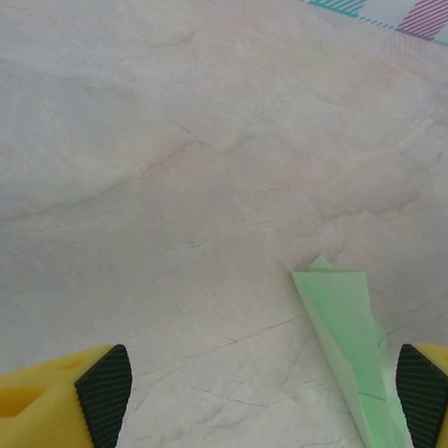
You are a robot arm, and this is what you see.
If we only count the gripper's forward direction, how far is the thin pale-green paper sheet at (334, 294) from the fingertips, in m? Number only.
0.184
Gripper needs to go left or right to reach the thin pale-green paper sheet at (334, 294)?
right
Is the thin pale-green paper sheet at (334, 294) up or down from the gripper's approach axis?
down
